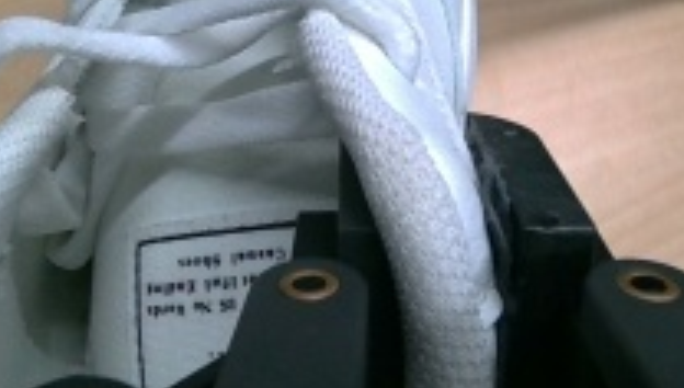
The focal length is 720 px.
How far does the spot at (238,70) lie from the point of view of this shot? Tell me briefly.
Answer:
Looking through the camera, the spot at (238,70) is about 10.8 centimetres away.
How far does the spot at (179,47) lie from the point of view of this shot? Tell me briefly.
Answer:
Looking through the camera, the spot at (179,47) is about 10.3 centimetres away.
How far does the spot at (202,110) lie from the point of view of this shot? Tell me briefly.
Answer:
Looking through the camera, the spot at (202,110) is about 10.9 centimetres away.
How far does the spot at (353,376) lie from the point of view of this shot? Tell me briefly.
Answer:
Looking through the camera, the spot at (353,376) is about 6.2 centimetres away.
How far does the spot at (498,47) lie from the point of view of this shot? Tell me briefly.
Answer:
Looking through the camera, the spot at (498,47) is about 27.1 centimetres away.
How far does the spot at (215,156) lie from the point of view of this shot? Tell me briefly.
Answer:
Looking through the camera, the spot at (215,156) is about 10.9 centimetres away.
